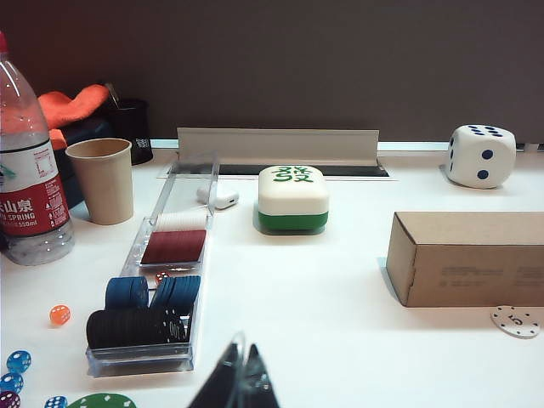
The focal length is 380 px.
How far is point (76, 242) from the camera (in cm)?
45.2
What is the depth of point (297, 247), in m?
0.445
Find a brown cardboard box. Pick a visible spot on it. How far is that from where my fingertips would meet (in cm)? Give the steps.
Where the fingertips would meet: pixel (241, 359), depth: about 9.5 cm
Brown cardboard box: pixel (448, 258), depth: about 33.7 cm
Forward = object depth - fingertip depth = 33.7 - 9.5 = 24.2 cm
Right of the fingertips: about 15.6 cm
Down from the fingertips: about 0.9 cm
Straight-line distance = sqrt(forward^2 + right^2 + down^2) = sqrt(24.2^2 + 15.6^2 + 0.9^2) = 28.8 cm
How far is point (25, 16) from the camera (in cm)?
64.1
